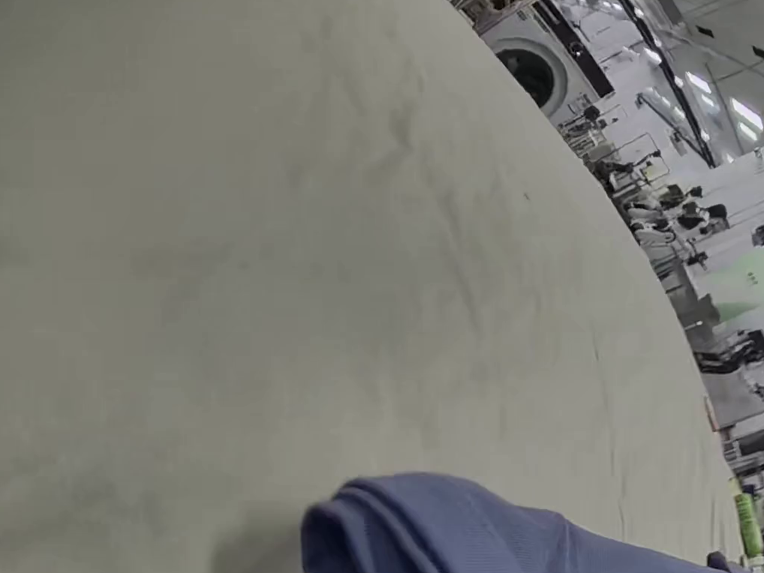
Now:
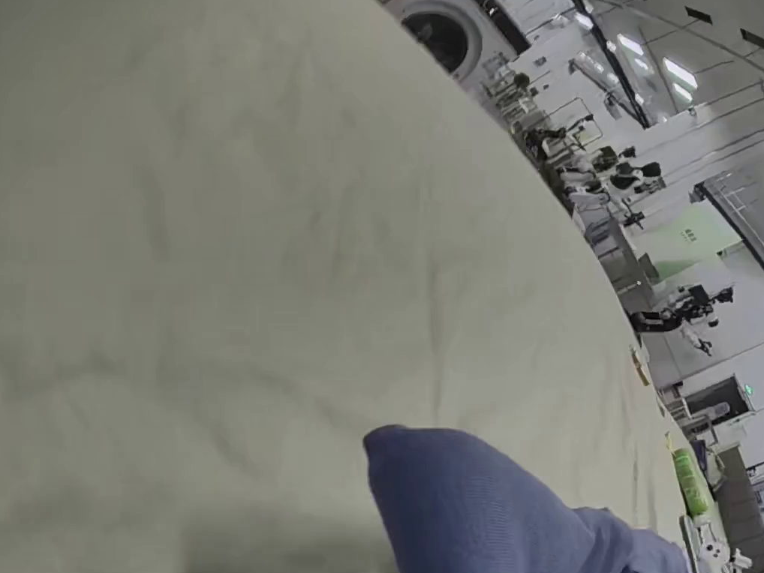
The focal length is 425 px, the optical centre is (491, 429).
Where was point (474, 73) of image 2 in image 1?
[559, 112]
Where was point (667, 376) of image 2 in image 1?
[722, 418]
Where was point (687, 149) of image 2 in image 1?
[752, 191]
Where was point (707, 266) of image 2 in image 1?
out of view
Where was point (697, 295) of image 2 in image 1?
[756, 339]
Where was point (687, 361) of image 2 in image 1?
[742, 404]
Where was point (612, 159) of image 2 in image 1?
[678, 197]
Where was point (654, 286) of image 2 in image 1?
[714, 327]
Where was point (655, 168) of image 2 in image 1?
[720, 209]
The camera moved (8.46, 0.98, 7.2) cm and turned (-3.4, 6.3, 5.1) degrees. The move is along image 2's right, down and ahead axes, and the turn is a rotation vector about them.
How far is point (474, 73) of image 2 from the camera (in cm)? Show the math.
Match in image 1: (559, 112)
Lens distortion: too large to triangulate
Depth ≈ 148.4 cm
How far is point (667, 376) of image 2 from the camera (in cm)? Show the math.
Match in image 1: (722, 418)
Lens distortion: too large to triangulate
Depth ≈ 496.1 cm
